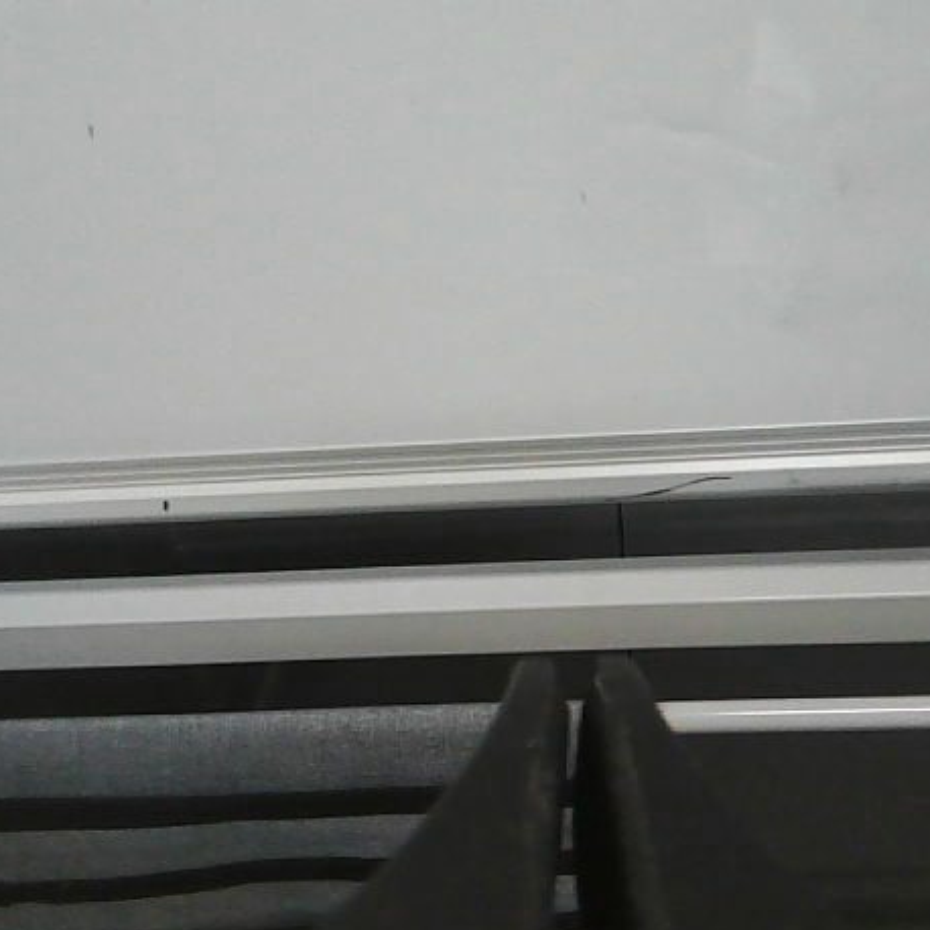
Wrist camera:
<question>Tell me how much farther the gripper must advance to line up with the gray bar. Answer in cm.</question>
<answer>roughly 15.3 centimetres</answer>
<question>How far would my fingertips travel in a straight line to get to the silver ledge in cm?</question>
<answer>roughly 14.5 centimetres</answer>
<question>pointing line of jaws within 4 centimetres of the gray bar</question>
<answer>no</answer>
